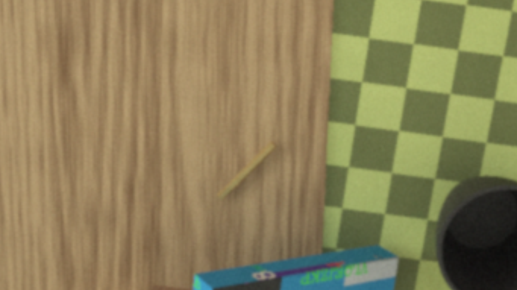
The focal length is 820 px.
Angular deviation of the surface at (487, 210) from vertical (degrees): 90 degrees
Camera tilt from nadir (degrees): 15 degrees
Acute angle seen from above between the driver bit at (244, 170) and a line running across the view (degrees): 46 degrees
